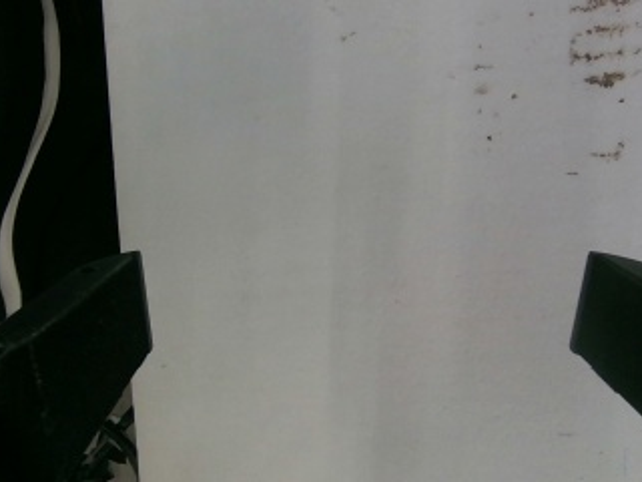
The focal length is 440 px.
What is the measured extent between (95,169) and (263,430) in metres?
0.217

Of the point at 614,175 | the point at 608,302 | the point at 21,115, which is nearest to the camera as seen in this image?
the point at 608,302

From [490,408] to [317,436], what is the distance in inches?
3.47

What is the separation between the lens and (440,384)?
21.7 centimetres

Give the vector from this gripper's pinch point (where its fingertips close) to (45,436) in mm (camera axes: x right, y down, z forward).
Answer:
(-48, 22, -50)

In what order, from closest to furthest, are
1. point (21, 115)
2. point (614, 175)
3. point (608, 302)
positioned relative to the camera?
1. point (608, 302)
2. point (614, 175)
3. point (21, 115)

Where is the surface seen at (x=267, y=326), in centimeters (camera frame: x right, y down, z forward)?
(-2.7, 4.3, 22.3)

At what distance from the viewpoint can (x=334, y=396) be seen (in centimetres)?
22.3

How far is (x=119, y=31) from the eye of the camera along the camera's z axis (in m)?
0.215

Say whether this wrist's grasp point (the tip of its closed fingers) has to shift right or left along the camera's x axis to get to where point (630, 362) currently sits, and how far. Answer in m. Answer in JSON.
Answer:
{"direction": "right", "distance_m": 0.051}

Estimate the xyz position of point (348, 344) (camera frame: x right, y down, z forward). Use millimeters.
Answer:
(14, 52, 220)

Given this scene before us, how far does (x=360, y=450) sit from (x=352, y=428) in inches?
0.49

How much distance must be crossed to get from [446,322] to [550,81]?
0.122 metres

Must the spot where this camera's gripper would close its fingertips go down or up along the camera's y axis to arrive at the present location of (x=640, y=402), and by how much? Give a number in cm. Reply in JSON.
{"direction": "down", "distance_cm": 2.4}

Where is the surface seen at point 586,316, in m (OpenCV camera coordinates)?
(0.057, 0.016, 0.094)

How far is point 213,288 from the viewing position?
0.223 metres

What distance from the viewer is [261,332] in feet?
0.732

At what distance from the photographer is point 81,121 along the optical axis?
0.311 meters

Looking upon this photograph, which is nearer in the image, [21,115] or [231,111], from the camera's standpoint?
[231,111]

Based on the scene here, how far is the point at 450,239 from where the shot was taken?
210 millimetres

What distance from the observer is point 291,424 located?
0.742ft

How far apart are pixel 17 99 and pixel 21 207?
7.3 cm

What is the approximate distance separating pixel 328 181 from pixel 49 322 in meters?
0.160

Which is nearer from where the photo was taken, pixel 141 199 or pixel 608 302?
pixel 608 302

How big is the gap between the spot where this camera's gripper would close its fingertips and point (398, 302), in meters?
0.110

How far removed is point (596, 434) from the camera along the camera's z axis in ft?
0.695

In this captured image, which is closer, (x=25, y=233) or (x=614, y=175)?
(x=614, y=175)
